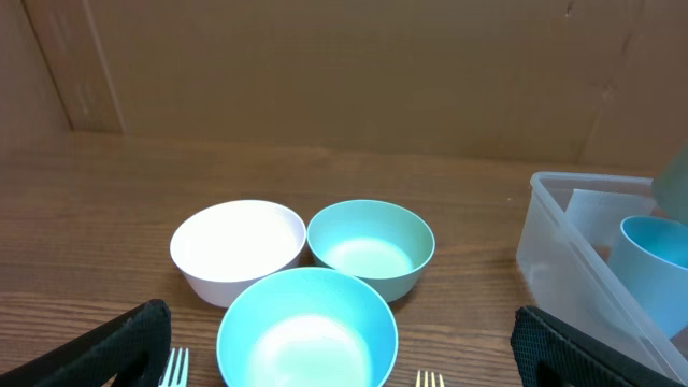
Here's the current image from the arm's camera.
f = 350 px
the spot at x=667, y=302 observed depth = 26 cm
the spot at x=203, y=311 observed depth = 30 cm
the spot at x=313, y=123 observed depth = 60 cm
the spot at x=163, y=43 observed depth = 55 cm
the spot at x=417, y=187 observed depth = 51 cm
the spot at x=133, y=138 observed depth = 63 cm
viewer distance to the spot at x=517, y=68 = 53 cm
